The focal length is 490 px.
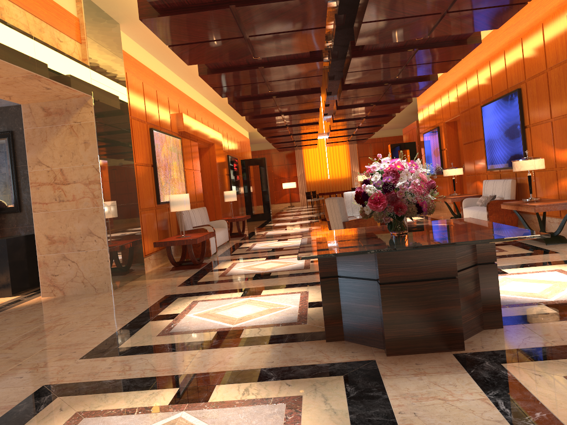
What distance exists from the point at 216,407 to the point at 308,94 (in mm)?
9206

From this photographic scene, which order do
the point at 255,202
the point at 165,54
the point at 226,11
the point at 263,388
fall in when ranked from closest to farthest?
the point at 263,388
the point at 226,11
the point at 165,54
the point at 255,202

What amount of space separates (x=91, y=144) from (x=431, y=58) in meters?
6.04

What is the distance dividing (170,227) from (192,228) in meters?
0.53

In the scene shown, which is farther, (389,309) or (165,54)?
(165,54)

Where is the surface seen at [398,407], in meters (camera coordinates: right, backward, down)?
(0.60, -2.56, 1.12)

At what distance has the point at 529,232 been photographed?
3.23m

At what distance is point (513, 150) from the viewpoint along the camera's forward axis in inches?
371

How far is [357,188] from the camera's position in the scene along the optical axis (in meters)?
4.03

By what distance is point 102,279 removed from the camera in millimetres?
6860

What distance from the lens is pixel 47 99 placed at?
6.74m

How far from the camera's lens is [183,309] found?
210 inches

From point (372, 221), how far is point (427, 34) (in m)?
3.00

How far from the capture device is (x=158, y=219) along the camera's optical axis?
9.26 meters

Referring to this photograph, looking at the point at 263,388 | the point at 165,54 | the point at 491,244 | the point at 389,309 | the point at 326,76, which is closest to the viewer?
the point at 263,388

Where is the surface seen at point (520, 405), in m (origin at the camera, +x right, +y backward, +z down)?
(1.18, -2.45, 1.06)

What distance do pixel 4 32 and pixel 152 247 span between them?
15.4 ft

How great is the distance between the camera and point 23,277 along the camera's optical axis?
24.7ft

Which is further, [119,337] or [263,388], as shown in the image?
[119,337]

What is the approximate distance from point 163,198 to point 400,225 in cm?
654

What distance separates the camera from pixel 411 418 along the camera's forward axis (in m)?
2.43

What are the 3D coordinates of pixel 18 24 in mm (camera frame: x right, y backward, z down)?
(-2896, -5363, -1840)

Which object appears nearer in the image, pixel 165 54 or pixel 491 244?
pixel 491 244
